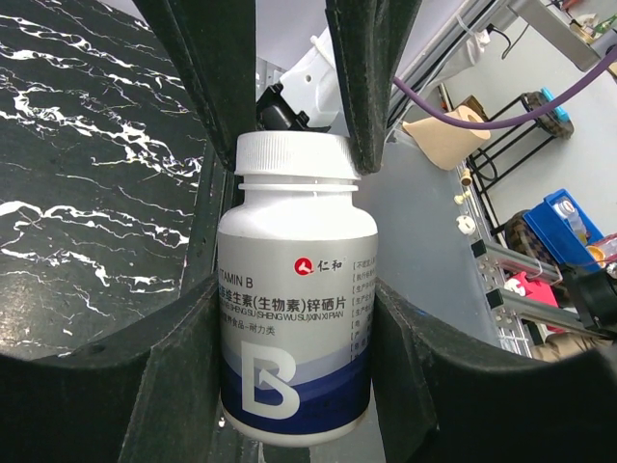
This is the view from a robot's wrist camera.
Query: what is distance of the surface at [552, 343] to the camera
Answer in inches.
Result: 30.5 in
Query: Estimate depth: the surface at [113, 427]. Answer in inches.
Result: 2.3 in
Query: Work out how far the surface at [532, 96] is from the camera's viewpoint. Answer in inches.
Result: 85.8 in
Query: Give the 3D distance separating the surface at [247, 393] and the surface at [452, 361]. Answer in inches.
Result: 2.5 in
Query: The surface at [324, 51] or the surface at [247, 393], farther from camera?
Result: the surface at [324, 51]
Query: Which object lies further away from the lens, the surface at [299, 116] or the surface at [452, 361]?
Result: the surface at [299, 116]
